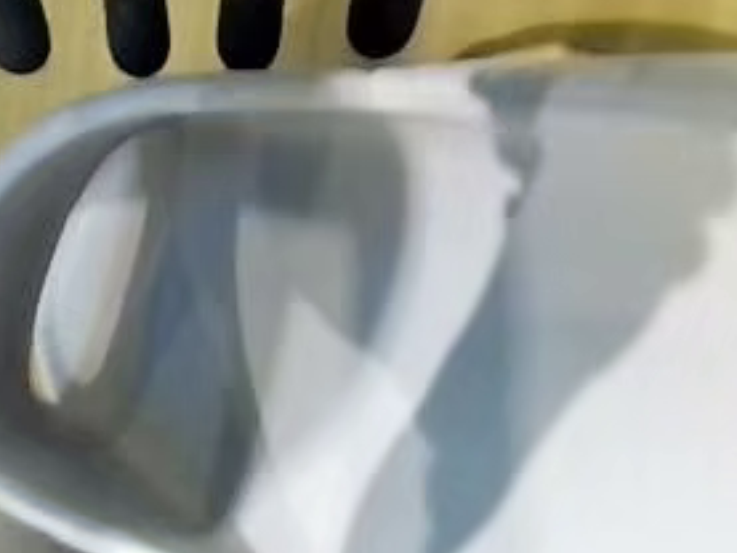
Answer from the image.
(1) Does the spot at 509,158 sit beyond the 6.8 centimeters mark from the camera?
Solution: yes
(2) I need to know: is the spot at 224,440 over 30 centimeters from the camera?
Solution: no
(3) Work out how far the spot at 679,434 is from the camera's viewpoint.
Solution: about 13.9 centimeters
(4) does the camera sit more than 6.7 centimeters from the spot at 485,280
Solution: yes
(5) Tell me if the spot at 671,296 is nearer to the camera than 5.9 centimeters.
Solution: no
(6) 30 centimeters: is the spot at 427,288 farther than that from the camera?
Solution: no
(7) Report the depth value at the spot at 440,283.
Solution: about 15.4 centimeters
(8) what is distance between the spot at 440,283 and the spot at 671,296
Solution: about 3.6 centimeters
